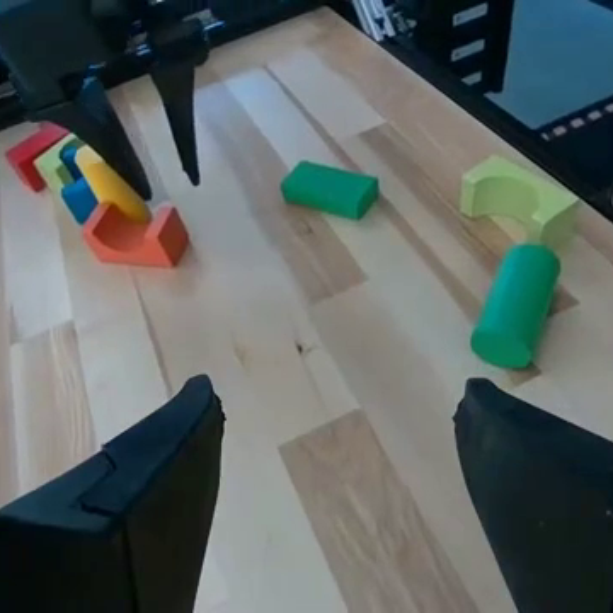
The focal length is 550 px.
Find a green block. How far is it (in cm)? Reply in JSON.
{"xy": [332, 189], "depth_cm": 36.3}
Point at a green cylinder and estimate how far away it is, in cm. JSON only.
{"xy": [506, 338], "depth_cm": 25.9}
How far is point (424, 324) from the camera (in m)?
0.301
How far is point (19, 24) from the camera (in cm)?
22.0
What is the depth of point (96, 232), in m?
0.363
